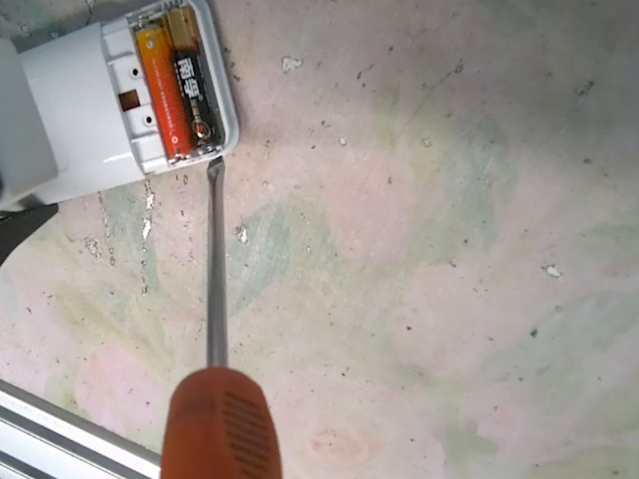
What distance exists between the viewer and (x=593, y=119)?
18.9 cm

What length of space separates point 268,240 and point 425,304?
0.209 ft

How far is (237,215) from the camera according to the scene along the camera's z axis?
20.7 centimetres

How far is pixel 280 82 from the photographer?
0.621 feet

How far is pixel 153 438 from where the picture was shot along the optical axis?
0.810 feet

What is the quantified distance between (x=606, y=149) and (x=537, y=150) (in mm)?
20

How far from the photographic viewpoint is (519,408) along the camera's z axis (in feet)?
0.740

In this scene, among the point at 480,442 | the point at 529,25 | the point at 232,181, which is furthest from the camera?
the point at 480,442

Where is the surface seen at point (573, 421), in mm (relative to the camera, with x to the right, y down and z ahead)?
(93, 65, 226)

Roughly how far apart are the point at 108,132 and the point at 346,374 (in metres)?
0.132

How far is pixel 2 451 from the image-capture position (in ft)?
0.858

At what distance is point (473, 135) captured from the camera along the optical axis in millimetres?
192

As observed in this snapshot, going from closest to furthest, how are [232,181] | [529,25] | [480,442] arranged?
[529,25]
[232,181]
[480,442]

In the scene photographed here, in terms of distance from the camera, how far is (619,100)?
0.187 m

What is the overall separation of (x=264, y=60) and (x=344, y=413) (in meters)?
0.140

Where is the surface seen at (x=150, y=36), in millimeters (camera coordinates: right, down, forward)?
(-59, -65, 174)

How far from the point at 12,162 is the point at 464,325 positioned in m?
0.171

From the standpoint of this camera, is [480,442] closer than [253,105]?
No

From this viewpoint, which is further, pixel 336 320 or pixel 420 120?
pixel 336 320

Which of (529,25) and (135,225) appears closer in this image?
(529,25)

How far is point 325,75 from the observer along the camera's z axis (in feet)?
0.617

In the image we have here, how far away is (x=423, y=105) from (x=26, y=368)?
0.214 meters

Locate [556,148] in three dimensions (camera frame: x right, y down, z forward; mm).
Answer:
(74, -28, 193)
